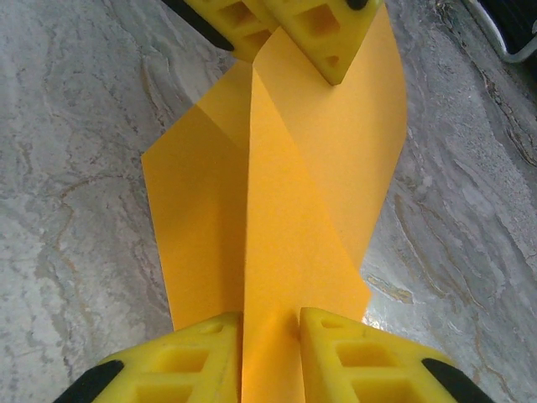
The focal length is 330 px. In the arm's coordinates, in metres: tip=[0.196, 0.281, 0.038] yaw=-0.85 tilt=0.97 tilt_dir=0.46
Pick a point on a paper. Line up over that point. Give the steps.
Paper: pixel (277, 209)
Where the gripper would land: (273, 326)
Gap right in the picture ≈ -0.007 m
Gap up in the picture ≈ 0.026 m
Picture right, in the arm's axes = (cos(yaw), sin(yaw)) = (cos(-0.85), sin(-0.85)) = (0.660, -0.751)
Picture up, in the arm's axes = (-sin(yaw), cos(yaw)) = (0.751, 0.660)
Move = gap right × picture right + gap up × picture up = -0.007 × (0.660, -0.751) + 0.026 × (0.751, 0.660) = (0.015, 0.022) m
New position = tip + move = (0.196, 0.281) + (0.015, 0.022) = (0.211, 0.303) m
Length of the move = √(0.015² + 0.022²) = 0.027 m
Lined up already (within 0.02 m)? 0.027 ≥ 0.02, so no
